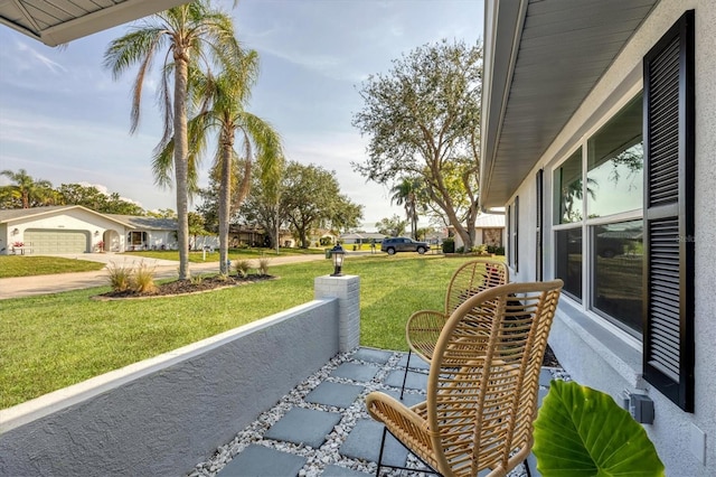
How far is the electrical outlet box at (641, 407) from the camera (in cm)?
160.3
